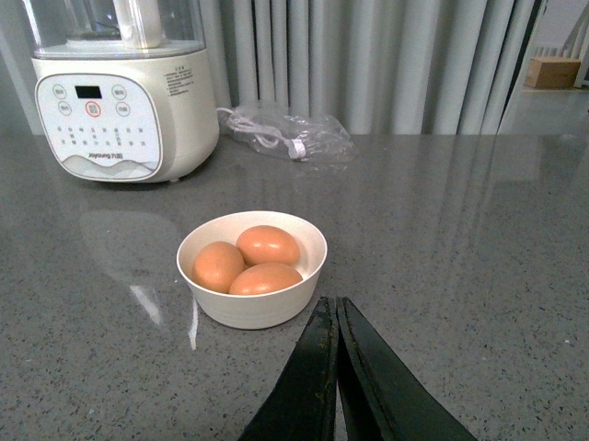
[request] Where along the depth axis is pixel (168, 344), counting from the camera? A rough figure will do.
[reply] ~0.27 m
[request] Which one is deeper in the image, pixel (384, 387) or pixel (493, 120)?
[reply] pixel (493, 120)
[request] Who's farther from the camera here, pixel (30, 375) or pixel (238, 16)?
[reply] pixel (238, 16)
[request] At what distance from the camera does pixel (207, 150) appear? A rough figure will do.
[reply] ~0.53 m
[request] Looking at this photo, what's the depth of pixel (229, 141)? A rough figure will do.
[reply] ~0.68 m
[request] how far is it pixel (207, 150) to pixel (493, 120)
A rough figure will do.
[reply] ~0.55 m
